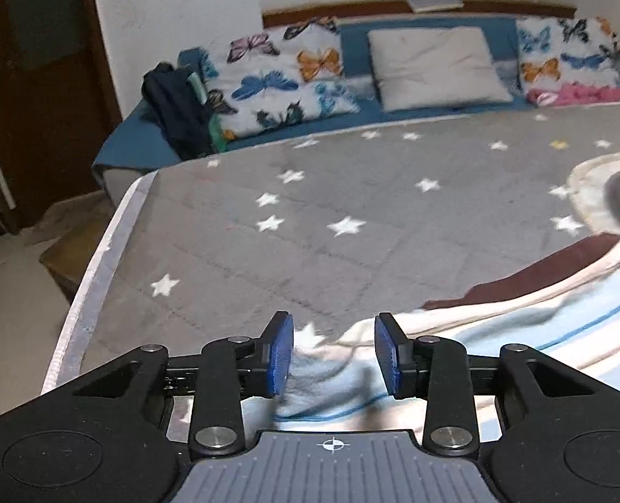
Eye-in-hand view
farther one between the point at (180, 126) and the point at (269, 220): the point at (180, 126)
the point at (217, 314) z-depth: 25.2 centimeters
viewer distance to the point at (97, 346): 23.8 centimeters
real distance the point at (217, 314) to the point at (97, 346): 8.9 centimeters
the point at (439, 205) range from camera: 32.5 centimeters
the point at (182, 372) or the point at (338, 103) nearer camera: the point at (182, 372)
